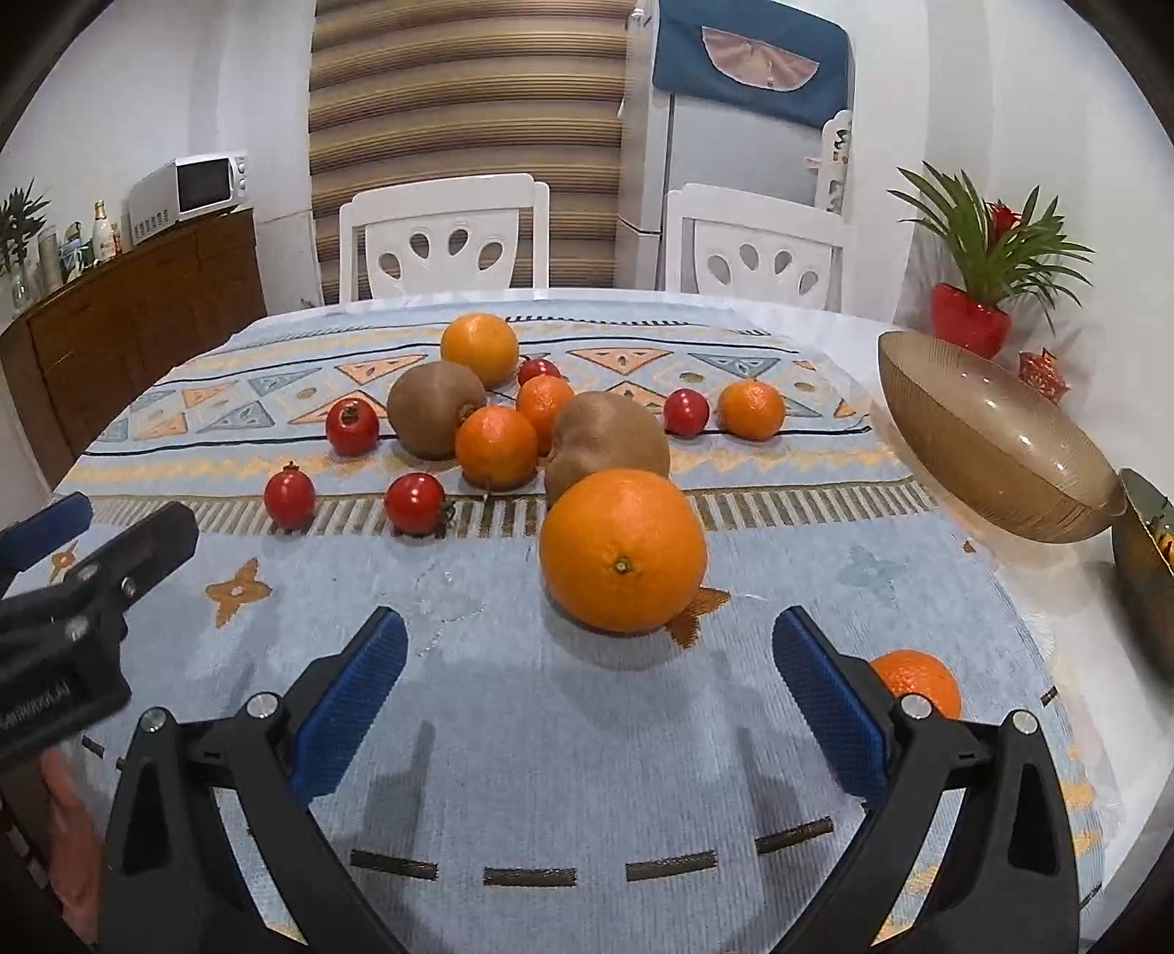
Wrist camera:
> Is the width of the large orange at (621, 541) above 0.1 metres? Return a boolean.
False
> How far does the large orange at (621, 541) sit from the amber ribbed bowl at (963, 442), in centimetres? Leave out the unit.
22.9
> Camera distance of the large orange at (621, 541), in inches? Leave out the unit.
5.4
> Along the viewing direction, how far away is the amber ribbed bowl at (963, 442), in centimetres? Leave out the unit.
20.2
